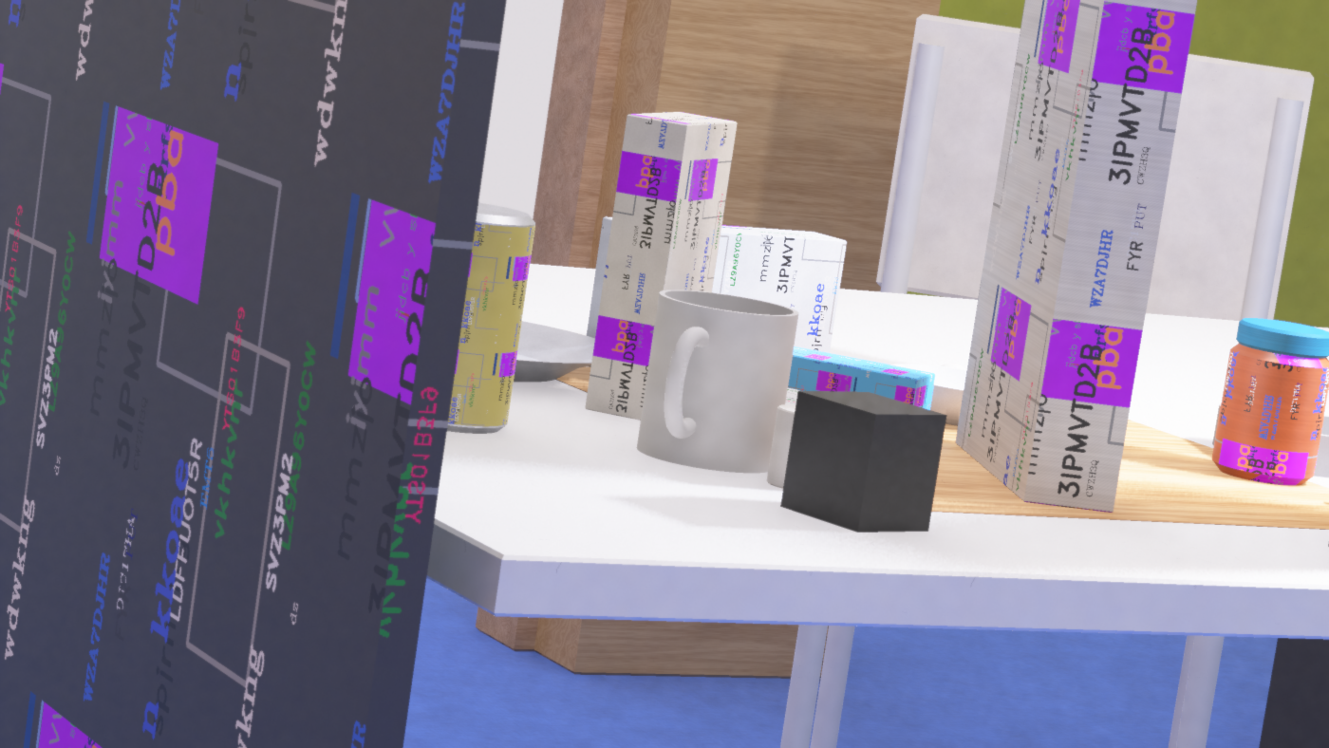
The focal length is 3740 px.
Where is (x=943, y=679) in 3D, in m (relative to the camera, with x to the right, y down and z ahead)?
(0.353, 0.387, 4.745)

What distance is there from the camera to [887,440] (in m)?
1.936

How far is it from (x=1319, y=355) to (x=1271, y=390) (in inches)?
1.50

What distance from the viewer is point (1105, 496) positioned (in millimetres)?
2113

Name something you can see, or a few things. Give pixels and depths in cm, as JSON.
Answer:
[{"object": "box", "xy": [656, 243], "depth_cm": 218.7}, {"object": "jar", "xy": [1273, 402], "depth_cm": 230.3}]

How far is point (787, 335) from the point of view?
207.0 cm

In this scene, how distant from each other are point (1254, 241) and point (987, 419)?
177.3 centimetres

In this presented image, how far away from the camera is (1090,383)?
6.893 ft

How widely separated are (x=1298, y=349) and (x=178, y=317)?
29.14 inches

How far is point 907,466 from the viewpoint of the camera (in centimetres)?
194.9

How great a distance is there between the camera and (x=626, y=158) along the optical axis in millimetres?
2190

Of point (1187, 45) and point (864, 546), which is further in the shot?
point (1187, 45)

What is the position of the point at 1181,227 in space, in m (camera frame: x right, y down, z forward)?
(0.545, -0.155, 3.942)

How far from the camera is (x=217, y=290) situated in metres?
1.888

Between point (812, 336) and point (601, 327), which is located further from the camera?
point (812, 336)

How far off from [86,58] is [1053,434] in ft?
1.896

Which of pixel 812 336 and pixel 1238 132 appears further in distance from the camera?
pixel 1238 132

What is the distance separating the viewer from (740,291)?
2415 millimetres
